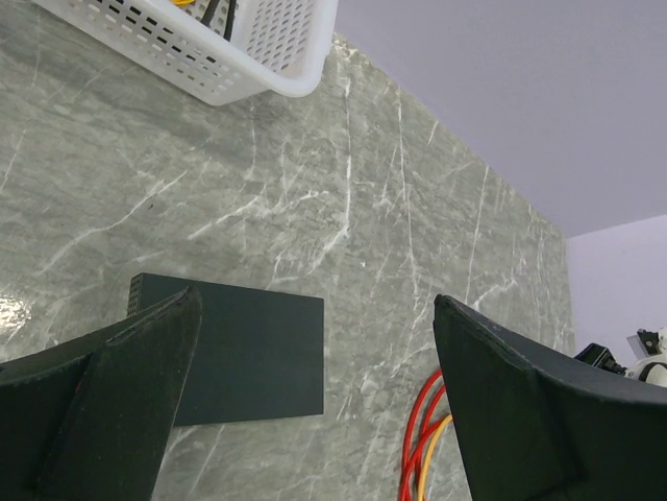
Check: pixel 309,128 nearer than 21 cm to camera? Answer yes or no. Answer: No.
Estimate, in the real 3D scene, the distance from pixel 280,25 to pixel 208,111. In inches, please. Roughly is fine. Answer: Approx. 4 in.
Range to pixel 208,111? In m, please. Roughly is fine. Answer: Approx. 0.36 m.
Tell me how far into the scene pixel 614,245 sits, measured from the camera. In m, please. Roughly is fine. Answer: Approx. 0.85 m.
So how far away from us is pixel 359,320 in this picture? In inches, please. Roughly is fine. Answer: Approx. 17 in.
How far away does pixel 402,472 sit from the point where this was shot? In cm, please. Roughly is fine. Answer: Approx. 42 cm.
